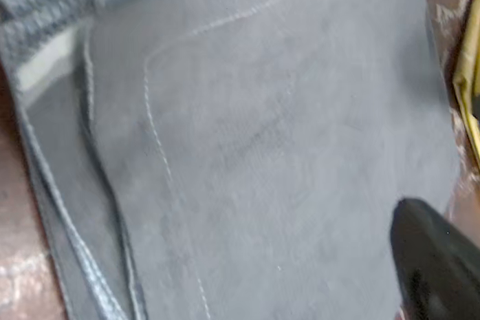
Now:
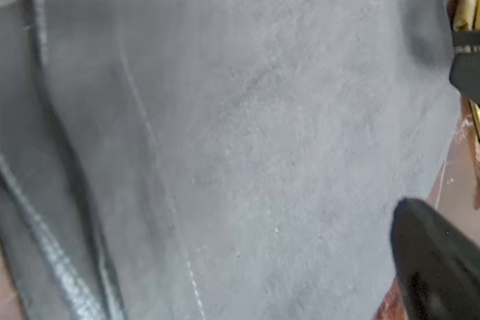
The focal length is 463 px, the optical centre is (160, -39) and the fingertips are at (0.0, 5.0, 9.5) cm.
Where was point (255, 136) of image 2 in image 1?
[258, 182]
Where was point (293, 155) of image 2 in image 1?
[293, 200]
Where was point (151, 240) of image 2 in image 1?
[171, 267]
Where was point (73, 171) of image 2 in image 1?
[111, 206]
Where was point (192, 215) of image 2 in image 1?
[204, 248]
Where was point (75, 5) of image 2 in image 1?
[114, 74]
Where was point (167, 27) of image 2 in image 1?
[184, 90]
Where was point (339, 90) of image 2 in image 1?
[334, 142]
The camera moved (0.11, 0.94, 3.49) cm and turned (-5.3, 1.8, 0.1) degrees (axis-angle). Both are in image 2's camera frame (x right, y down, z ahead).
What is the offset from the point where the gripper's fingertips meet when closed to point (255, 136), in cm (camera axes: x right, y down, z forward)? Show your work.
In image 1: (258, 182)
Lens distortion: small
Without the rotation = (258, 182) rotated by (5.3, -1.8, -0.1) degrees = (240, 130)
Disparity in x = 240 - 255 = -15 px
Pixels from centre = 240 - 160 = 80 px
Depth = (focal length · move right - pixels from centre · move ahead) / disparity = (463 · 0.11 - 80 · 3.49) / (-15) = (50.93 - 279.2) / (-15) = -228.27 / (-15) = 15.2 cm
Right of the camera ≈ 3.1 cm
Down from the camera ≈ 5.4 cm
Offset = (right, down, depth) - fingertips = (3.1, 5.4, 15.2) - (0.0, 5.0, 9.5) = (3.1, 0.4, 5.7) cm
If I closed now, would that point be between the fingertips? no
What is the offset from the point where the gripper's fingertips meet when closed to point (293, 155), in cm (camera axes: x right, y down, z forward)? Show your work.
In image 1: (293, 200)
Lens distortion: small
Without the rotation = (293, 200) rotated by (5.3, -1.8, -0.1) degrees = (273, 146)
Disparity in x = 273 - 293 = -20 px
Pixels from centre = 273 - 160 = 113 px
Depth = (focal length · move right - pixels from centre · move ahead) / disparity = (463 · 0.11 - 113 · 3.49) / (-20) = (50.93 - 394.37) / (-20) = -343.44 / (-20) = 17.2 cm
Right of the camera ≈ 4.9 cm
Down from the camera ≈ 6.7 cm
Offset = (right, down, depth) - fingertips = (4.9, 6.7, 17.2) - (0.0, 5.0, 9.5) = (4.9, 1.7, 7.7) cm
If I closed now, would that point be between the fingertips? no
